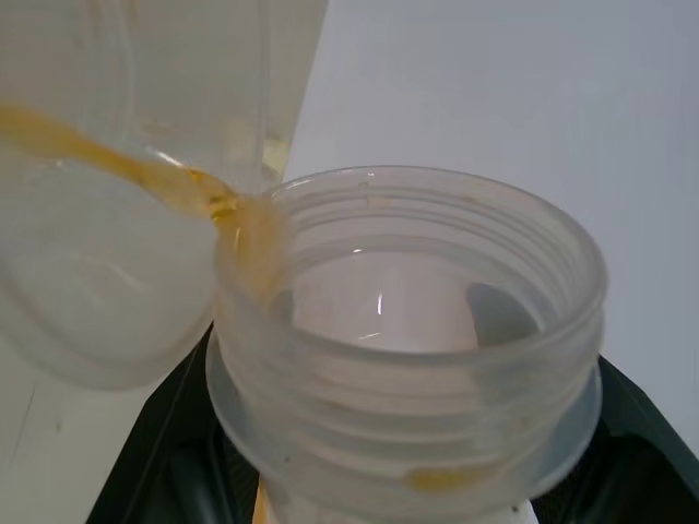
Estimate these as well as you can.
depth of the spot at pixel (234, 493) (centimeters): 6.8
the spot at pixel (536, 507) range from camera (centimeters): 7.3
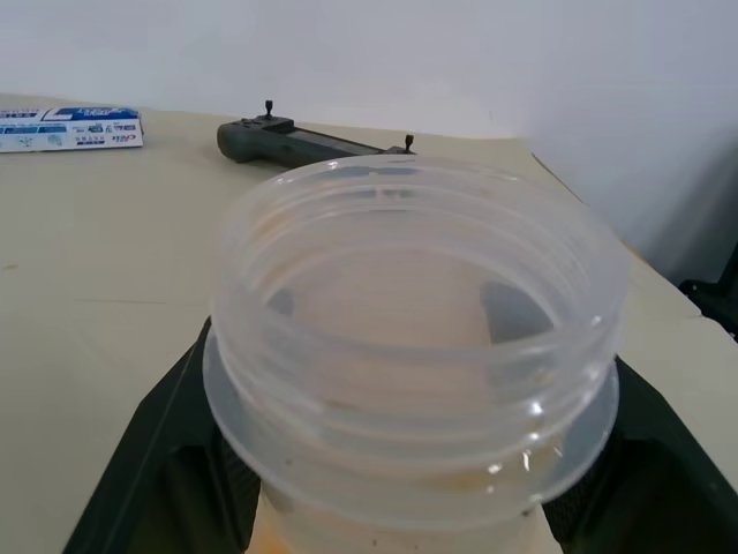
depth of the spot at pixel (633, 395) (centimeters): 7.0
the spot at pixel (186, 362) range from camera (centimeters): 7.1
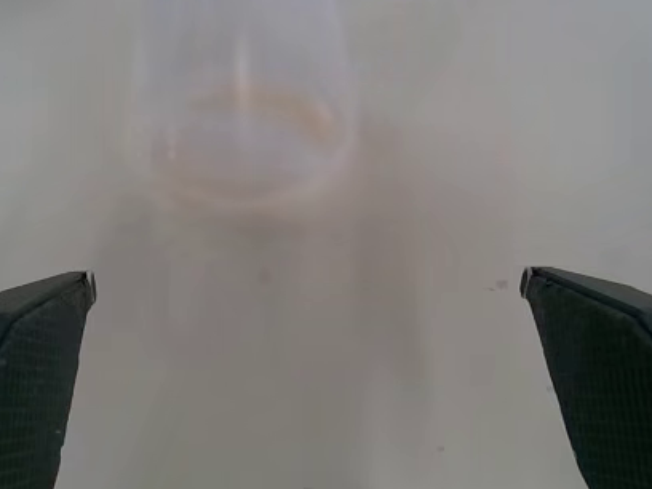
depth of the spot at pixel (107, 253) (centimeters): 20.4
the spot at pixel (459, 462) range from camera (centimeters): 16.4
